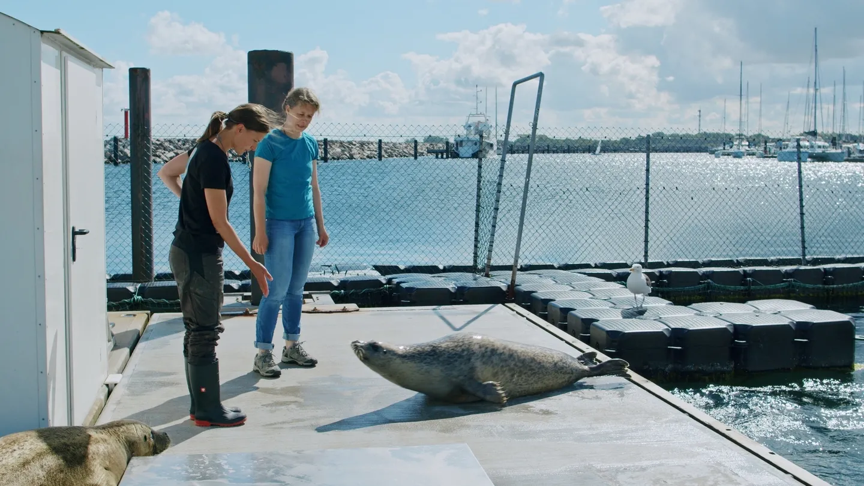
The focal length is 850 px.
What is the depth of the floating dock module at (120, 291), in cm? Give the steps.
Opposite edges: (106, 291), (137, 291)
True size ≈ 34.5 cm
Apparent size = 137 − 106 = 31 px
Distance = focal length × true size / apparent size = 850 × 34.5 / 31 = 946.0 cm
